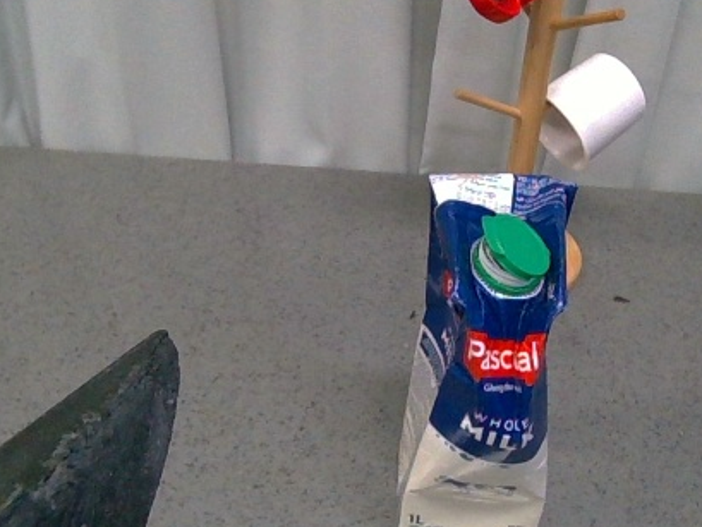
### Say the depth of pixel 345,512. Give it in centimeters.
39.3 cm

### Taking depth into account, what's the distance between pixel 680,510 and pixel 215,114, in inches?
21.2 in

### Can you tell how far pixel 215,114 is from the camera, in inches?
27.5 in

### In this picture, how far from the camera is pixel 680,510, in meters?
0.395 m

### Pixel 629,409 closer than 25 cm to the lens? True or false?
false

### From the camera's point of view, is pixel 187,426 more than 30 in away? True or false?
false

